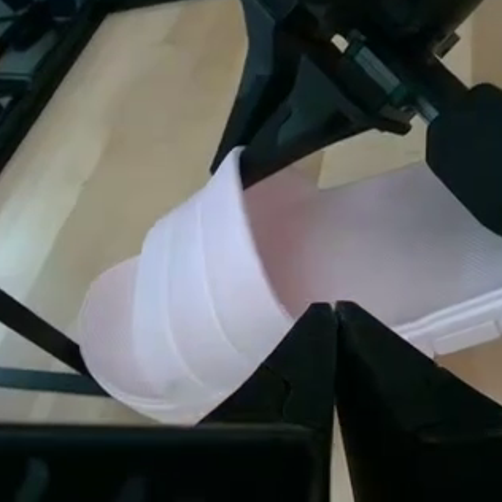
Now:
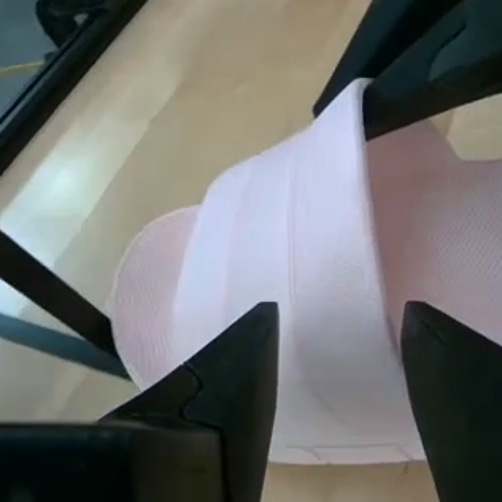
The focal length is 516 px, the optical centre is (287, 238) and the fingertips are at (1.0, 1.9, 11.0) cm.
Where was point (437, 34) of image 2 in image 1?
[277, 117]
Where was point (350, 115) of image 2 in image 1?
[232, 173]
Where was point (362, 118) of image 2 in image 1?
[240, 174]
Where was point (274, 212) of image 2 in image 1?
[191, 243]
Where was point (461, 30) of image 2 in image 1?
[289, 115]
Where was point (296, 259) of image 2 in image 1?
[213, 281]
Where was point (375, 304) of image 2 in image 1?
[272, 301]
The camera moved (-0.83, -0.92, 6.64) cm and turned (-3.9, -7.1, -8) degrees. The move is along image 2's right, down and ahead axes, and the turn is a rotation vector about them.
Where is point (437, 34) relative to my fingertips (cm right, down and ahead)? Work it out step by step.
In image 1: (277, 117)
Lens distortion: small
With the camera's turn undone = (277, 117) rotated by (3.9, 7.1, 8) degrees = (361, 83)
Disparity in x = 361 - 437 = -76 px
Pixels from centre = 361 - 287 = 74 px
Depth = (focal length * move right - pixels from centre * move ahead) / disparity = (516 * (-0.83) - 74 * 6.64) / (-76) = (-428.28 - 491.36) / (-76) = -919.64 / (-76) = 12.1 cm
Right of the camera = (x - centre x) * depth / focal length = (437 - 287) * 12.1 / 516 = 3.5 cm
Down from the camera = (y - centre y) * depth / focal length = (34 - 238) * 12.1 / 516 = -4.8 cm
Offset = (right, down, depth) - fingertips = (3.5, -4.8, 12.1) - (1.0, 1.9, 11.0) = (2.5, -6.7, 1.1) cm
Between the fingers? no
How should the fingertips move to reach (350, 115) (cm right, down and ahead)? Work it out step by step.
In image 1: (232, 173)
Lens distortion: small
With the camera's turn undone = (232, 173) rotated by (3.9, 7.1, 8) degrees = (308, 135)
Disparity in x = 308 - 350 = -42 px
Pixels from centre = 308 - 287 = 21 px
Depth = (focal length * move right - pixels from centre * move ahead) / disparity = (516 * (-0.83) - 21 * 6.64) / (-42) = (-428.28 - 139.44) / (-42) = -567.72 / (-42) = 13.5 cm
Right of the camera = (x - centre x) * depth / focal length = (350 - 287) * 13.5 / 516 = 1.6 cm
Down from the camera = (y - centre y) * depth / focal length = (115 - 238) * 13.5 / 516 = -3.2 cm
Offset = (right, down, depth) - fingertips = (1.6, -3.2, 13.5) - (1.0, 1.9, 11.0) = (0.6, -5.1, 2.5) cm
Between the fingers? no
